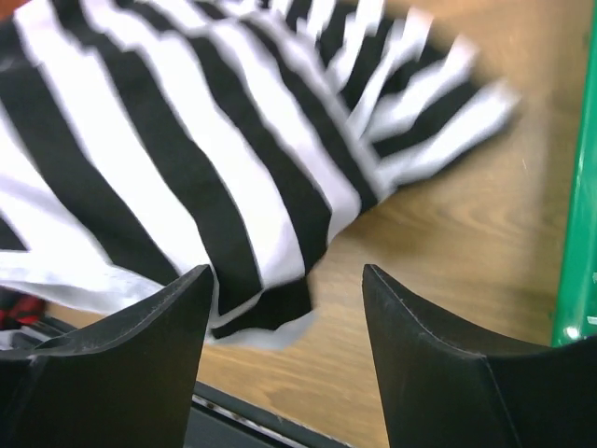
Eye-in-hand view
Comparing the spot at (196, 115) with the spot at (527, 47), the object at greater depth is the spot at (527, 47).
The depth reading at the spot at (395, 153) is 0.240 metres.
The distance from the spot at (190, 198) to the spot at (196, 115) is 0.041 metres.
